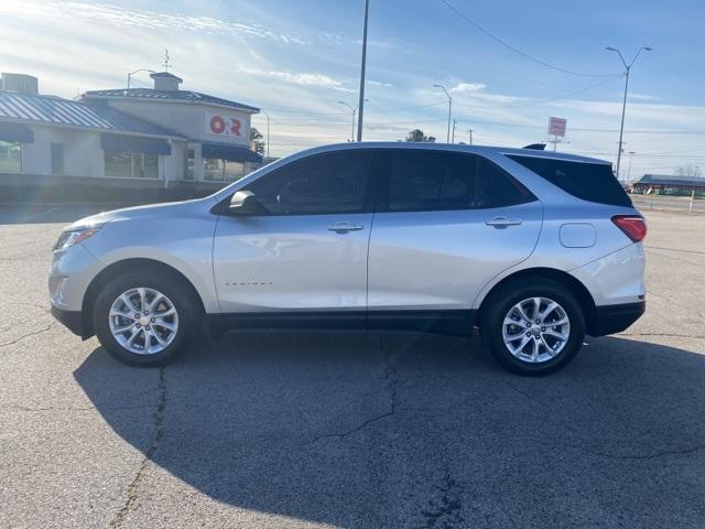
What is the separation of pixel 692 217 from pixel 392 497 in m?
33.5

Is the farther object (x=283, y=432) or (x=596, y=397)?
(x=596, y=397)

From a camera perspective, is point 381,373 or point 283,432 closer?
point 283,432

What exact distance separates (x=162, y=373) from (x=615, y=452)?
3.35 meters

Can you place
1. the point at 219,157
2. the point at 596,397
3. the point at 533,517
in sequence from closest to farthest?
the point at 533,517 → the point at 596,397 → the point at 219,157

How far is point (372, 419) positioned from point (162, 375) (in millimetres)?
1802

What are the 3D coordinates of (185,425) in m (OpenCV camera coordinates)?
(-1.08, 1.04, 3.86)

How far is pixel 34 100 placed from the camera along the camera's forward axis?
1148 inches

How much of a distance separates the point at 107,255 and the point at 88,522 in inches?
96.2

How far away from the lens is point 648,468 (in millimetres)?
3467

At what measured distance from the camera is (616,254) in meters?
4.85

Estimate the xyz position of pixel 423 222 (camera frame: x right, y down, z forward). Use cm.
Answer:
(57, -34, 478)

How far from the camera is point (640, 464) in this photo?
352 centimetres

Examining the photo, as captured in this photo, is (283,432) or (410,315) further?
(410,315)

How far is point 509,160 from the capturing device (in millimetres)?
5023

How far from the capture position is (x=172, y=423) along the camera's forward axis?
3885 millimetres

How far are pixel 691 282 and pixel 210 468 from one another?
900cm

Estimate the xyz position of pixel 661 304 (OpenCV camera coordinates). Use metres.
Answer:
(4.09, 0.53, 7.89)

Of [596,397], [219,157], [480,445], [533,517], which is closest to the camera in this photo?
[533,517]

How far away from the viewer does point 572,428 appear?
3986mm

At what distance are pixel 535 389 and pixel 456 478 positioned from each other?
165cm

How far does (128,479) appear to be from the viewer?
3191 mm

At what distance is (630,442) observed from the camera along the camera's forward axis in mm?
3795
